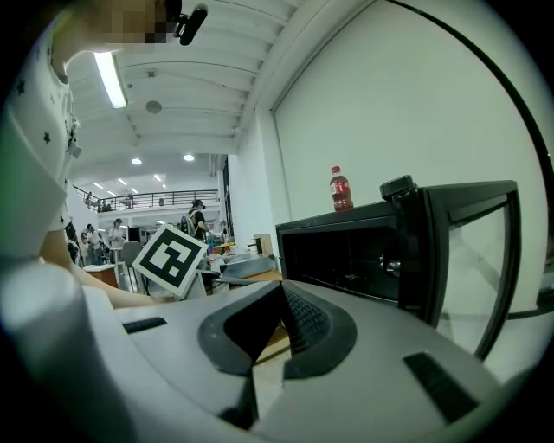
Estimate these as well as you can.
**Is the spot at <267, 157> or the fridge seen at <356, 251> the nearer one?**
the fridge seen at <356, 251>

